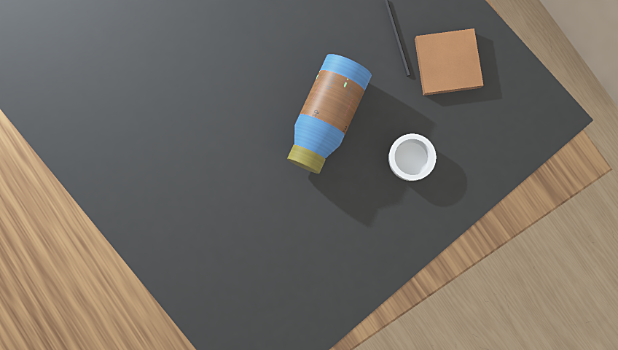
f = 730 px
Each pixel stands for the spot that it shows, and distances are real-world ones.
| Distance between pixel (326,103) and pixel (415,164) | 9.9 cm |
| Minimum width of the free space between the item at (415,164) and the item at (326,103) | 4.1 cm |
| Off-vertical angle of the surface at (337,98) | 79° |
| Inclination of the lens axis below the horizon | 84° |
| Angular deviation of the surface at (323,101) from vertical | 73° |
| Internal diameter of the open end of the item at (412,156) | 3.1 cm |
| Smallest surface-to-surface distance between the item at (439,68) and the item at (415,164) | 3.9 cm |
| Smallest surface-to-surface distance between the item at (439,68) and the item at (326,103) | 4.7 cm |
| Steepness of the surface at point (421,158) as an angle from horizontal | 0° |
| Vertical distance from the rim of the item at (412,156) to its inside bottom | 1.4 cm |
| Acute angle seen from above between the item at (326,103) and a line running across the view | 66° |
